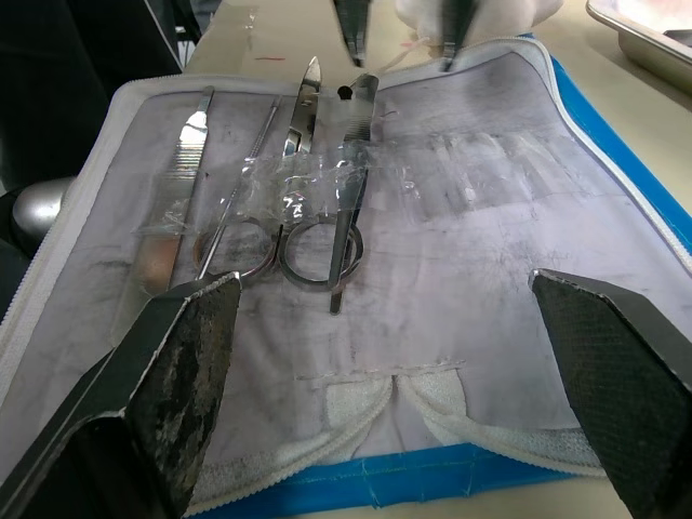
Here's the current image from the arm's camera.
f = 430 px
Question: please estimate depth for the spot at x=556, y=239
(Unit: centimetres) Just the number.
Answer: 10.7

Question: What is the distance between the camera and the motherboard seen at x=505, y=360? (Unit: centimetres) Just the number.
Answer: not in view

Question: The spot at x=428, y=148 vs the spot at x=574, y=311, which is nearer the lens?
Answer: spot at x=574, y=311

